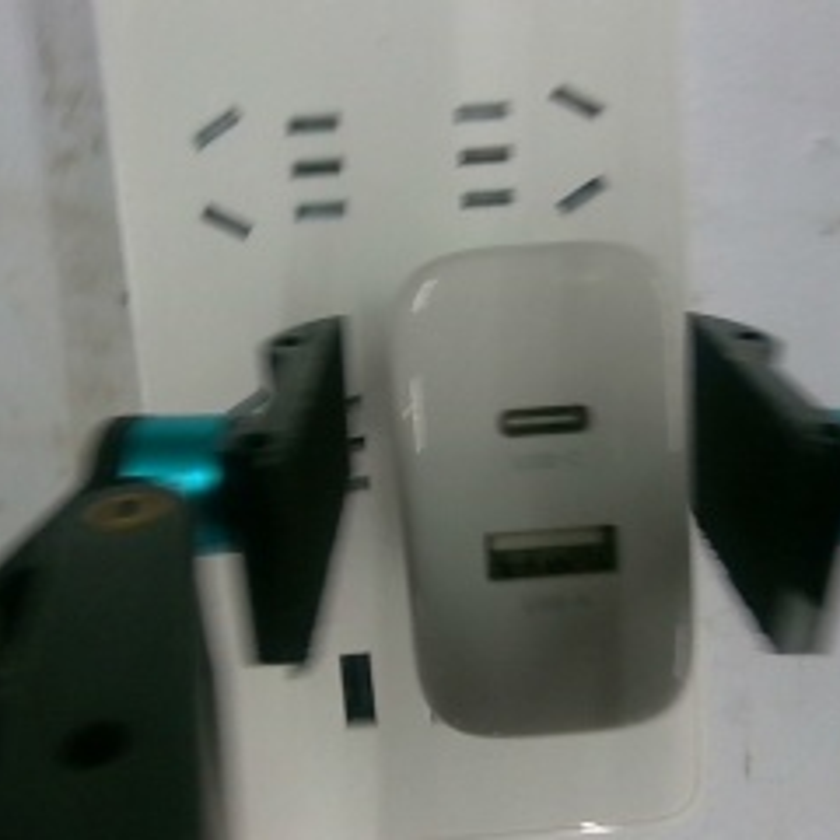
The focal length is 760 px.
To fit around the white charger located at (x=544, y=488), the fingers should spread 35 mm.
